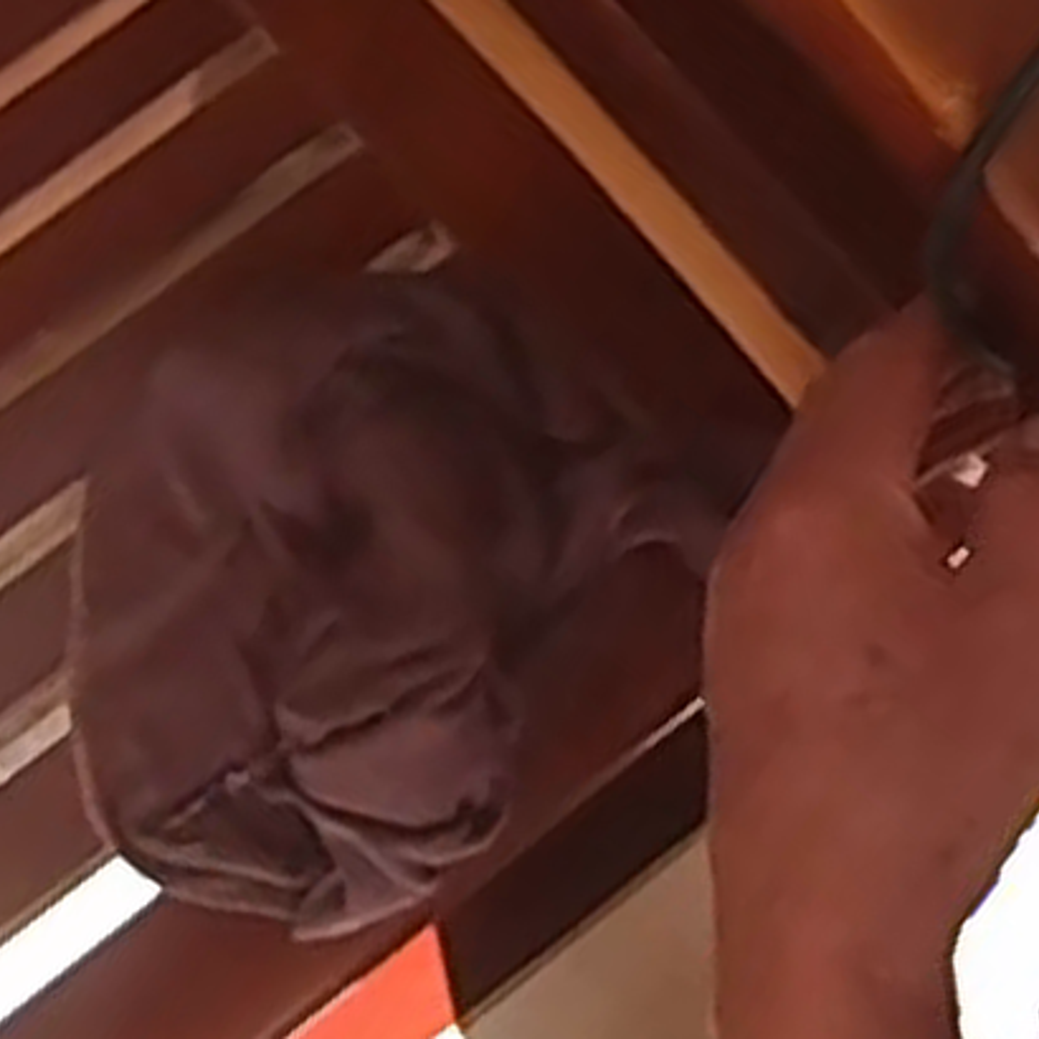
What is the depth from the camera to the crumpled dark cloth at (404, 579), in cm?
55.4
